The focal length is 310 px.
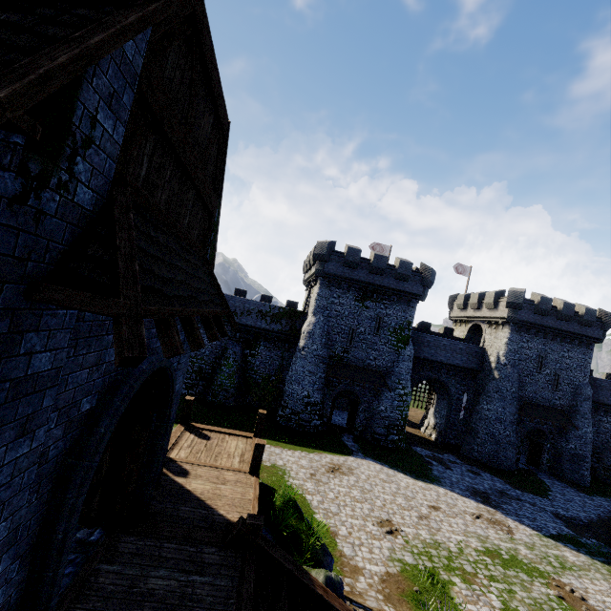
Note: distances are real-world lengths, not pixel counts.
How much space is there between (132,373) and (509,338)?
35.0 metres

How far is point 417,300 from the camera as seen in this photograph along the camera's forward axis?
29688 mm

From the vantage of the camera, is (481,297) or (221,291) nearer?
(221,291)

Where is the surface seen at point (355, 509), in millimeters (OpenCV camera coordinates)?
(2638, 10727, 16078)

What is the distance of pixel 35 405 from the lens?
2693 mm

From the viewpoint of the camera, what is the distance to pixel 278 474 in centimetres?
1791

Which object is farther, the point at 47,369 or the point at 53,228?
the point at 47,369

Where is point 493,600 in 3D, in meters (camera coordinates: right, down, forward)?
(7.35, 11.58, 11.97)

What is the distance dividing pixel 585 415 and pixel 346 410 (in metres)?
24.1

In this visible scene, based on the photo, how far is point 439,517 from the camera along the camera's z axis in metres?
17.1

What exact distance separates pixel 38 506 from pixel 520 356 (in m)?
37.0

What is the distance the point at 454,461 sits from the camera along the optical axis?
1099 inches

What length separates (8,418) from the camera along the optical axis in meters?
2.41

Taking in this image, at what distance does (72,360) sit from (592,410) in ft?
154

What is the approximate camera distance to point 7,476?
2547mm

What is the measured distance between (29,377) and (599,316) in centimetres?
4367

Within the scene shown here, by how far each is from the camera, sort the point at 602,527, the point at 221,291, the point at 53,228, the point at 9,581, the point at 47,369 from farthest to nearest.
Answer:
the point at 602,527 > the point at 221,291 > the point at 9,581 > the point at 47,369 > the point at 53,228

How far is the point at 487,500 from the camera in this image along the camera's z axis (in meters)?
20.9

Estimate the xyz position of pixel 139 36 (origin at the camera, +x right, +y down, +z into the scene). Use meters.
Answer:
(-1.61, -2.61, 2.97)

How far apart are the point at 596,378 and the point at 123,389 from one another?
149 feet

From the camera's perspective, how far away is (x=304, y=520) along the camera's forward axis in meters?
9.45

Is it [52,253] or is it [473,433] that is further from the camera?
[473,433]

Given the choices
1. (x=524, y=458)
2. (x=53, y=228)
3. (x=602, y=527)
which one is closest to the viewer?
(x=53, y=228)
